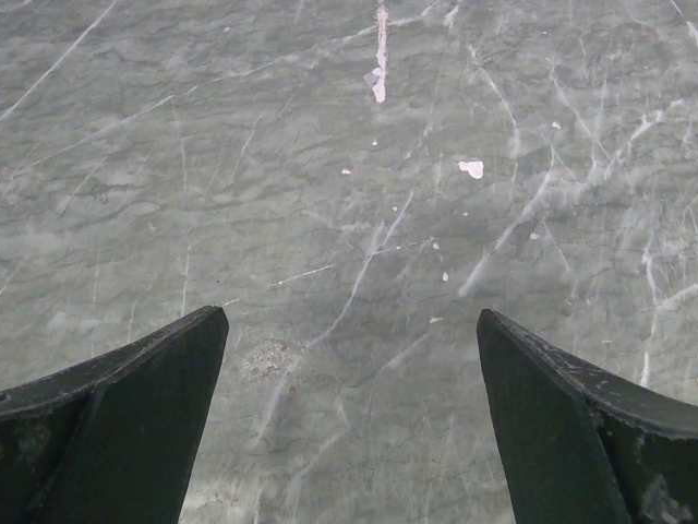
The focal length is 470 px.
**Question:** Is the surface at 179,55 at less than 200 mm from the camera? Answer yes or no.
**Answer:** No

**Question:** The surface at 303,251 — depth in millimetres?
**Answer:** 220

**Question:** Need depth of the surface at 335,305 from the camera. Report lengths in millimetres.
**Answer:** 206

